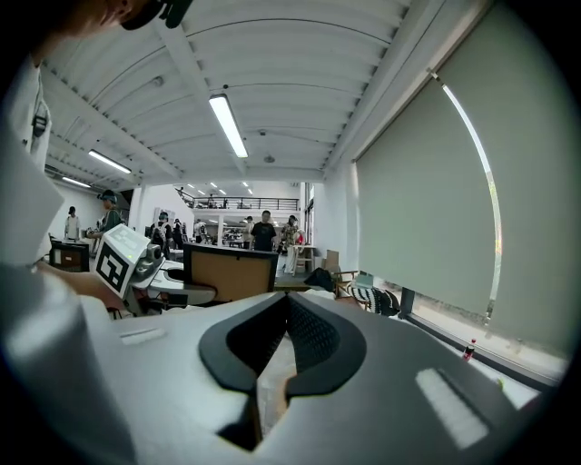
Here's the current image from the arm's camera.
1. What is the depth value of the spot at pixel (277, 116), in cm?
Approx. 164.9 cm
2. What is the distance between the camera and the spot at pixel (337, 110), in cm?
Approx. 147.1 cm
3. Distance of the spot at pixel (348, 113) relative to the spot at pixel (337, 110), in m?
Approx. 0.168 m
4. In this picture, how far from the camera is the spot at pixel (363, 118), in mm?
Approx. 1353 mm
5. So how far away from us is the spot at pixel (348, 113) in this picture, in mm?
Approx. 1491 mm
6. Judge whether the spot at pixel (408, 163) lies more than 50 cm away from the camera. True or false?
True
